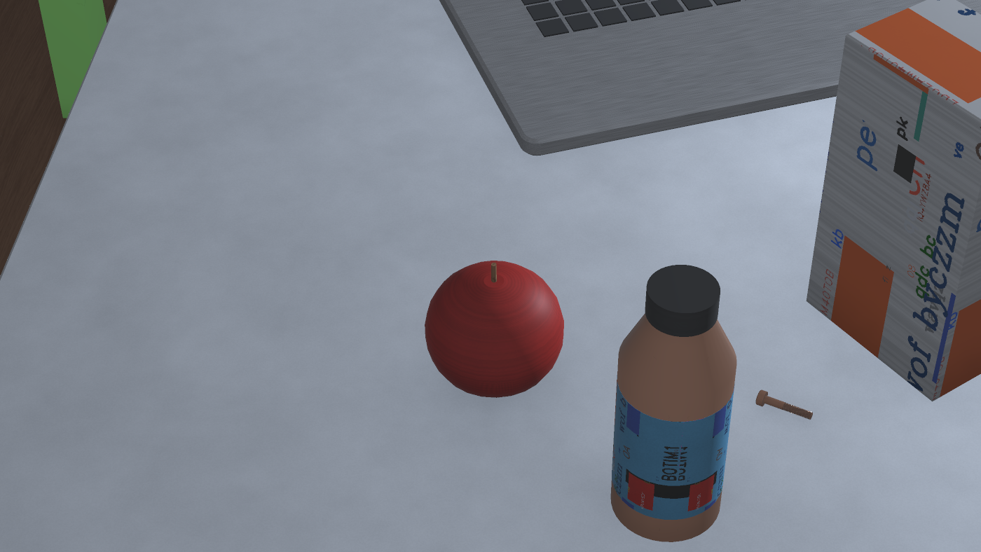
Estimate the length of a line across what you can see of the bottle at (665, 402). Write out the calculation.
Physical span ≈ 4.9 cm
Opposite edges: (615, 397), (730, 409)
Span in the image = √((730 - 615)² + (409 - 397)²) = 116 px
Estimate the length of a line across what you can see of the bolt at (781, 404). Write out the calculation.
Physical span ≈ 2.7 cm
Opposite edges: (757, 396), (811, 416)
Span in the image = √((811 - 757)² + (416 - 396)²) = 58 px
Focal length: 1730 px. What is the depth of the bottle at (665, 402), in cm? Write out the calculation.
Distance from the camera = focal length × physical span / span in the image = 1730 × 4.9 / 116 = 73.1 cm
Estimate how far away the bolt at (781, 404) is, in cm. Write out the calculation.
Distance from the camera = focal length × physical span / span in the image = 1730 × 2.7 / 58 = 80.5 cm
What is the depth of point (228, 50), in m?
1.071
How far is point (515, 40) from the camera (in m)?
1.055
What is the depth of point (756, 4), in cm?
108.4
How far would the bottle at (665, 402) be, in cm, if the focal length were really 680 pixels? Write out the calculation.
Distance from the camera = focal length × physical span / span in the image = 680 × 4.9 / 116 = 28.7 cm
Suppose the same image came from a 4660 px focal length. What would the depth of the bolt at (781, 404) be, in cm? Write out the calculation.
Distance from the camera = focal length × physical span / span in the image = 4660 × 2.7 / 58 = 216.9 cm
